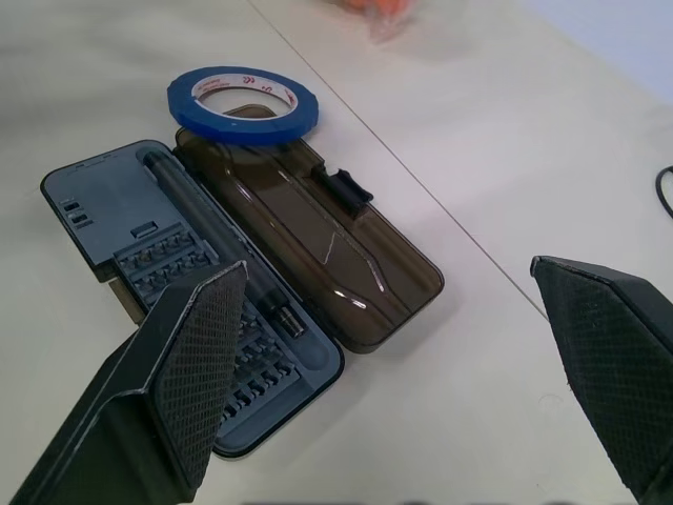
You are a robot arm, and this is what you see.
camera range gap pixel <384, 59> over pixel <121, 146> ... 15cm
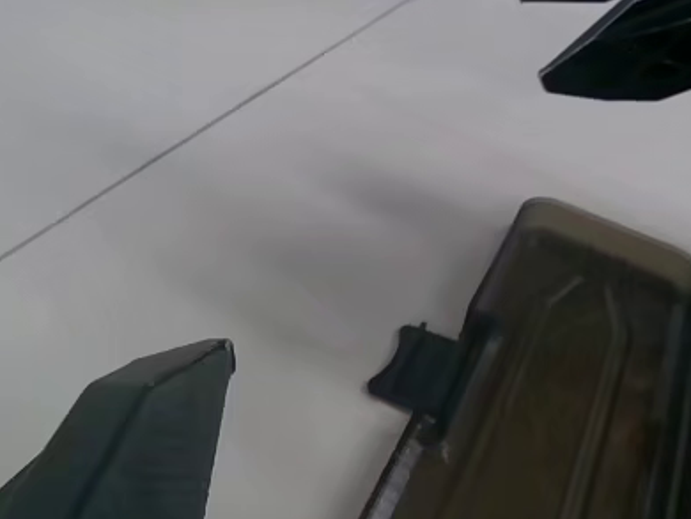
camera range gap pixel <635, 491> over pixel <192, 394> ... 11cm
